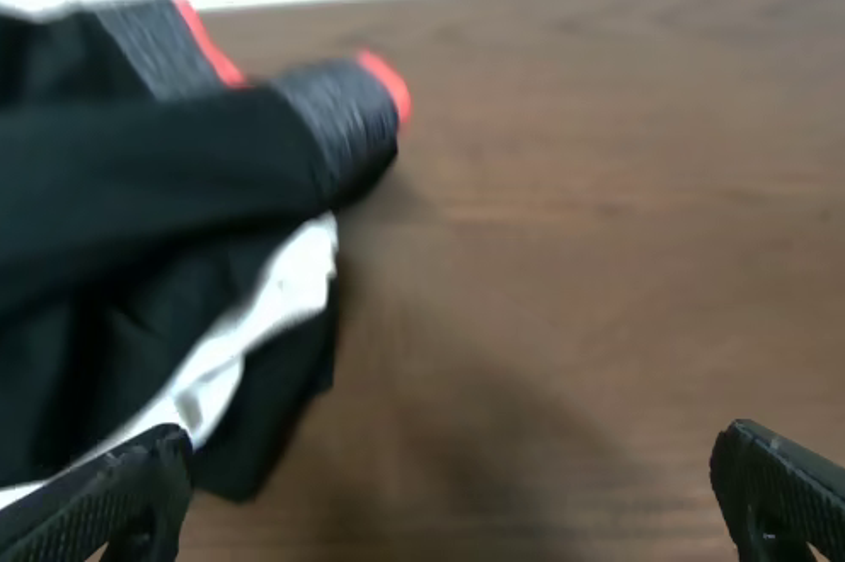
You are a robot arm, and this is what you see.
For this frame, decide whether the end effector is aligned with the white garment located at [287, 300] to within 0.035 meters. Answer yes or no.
no
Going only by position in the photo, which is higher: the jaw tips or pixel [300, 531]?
the jaw tips
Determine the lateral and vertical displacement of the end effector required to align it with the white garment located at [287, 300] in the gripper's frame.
left by 0.063 meters / down by 0.035 meters
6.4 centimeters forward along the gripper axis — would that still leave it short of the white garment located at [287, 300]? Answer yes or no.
yes
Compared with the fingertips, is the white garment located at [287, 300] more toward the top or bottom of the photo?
top
